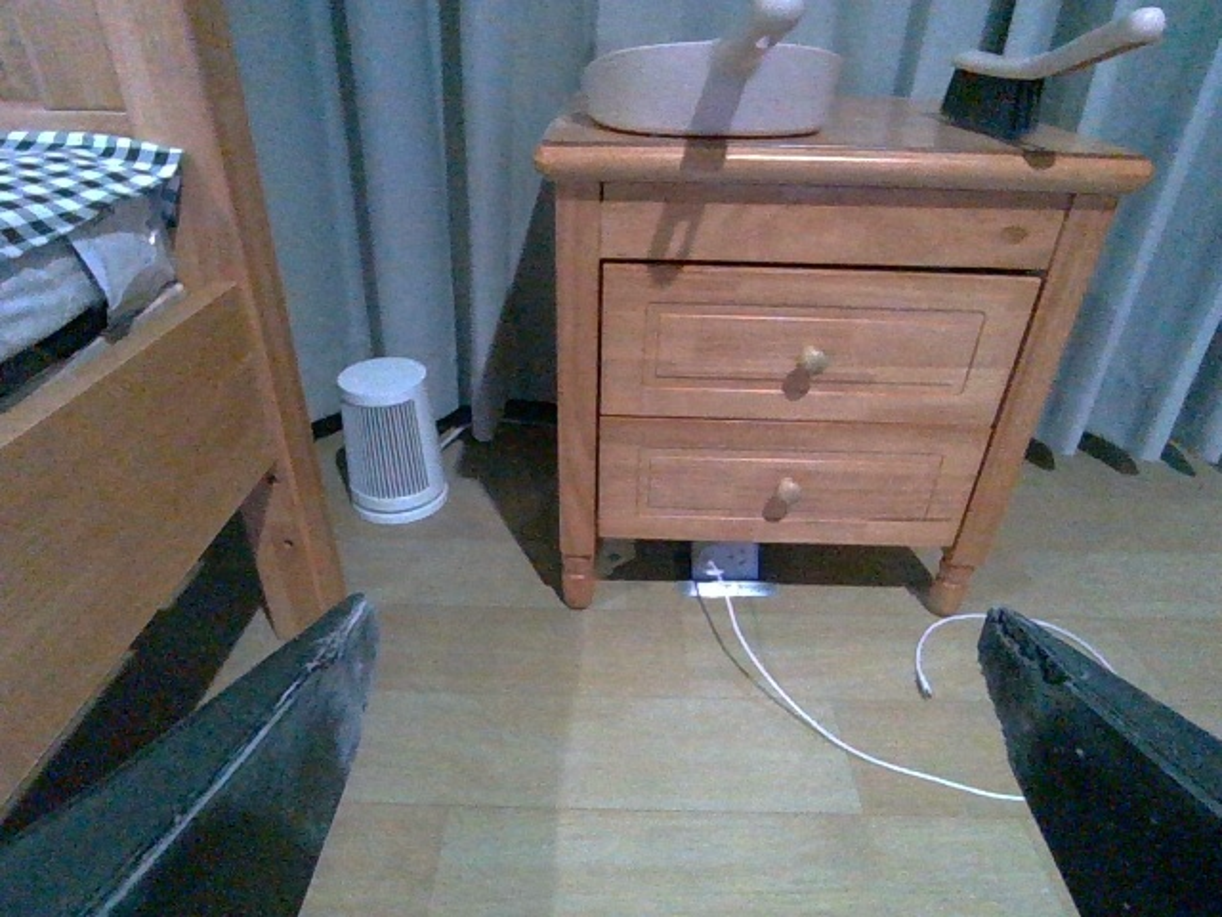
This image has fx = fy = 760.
How long is the small white heater at (394, 440) at its longest point? About 20.9cm.
How wide is the small white heater at (394, 440), so I know how far to open the claw? About 11.5cm.
what is distance of the small white heater at (394, 440) to the camera About 92.5cm.
between the nightstand at (823, 363) and the dustpan at (713, 85) which is further from camera The nightstand.
What distance is the brush at (1043, 69) from the camera at? About 58.7cm.
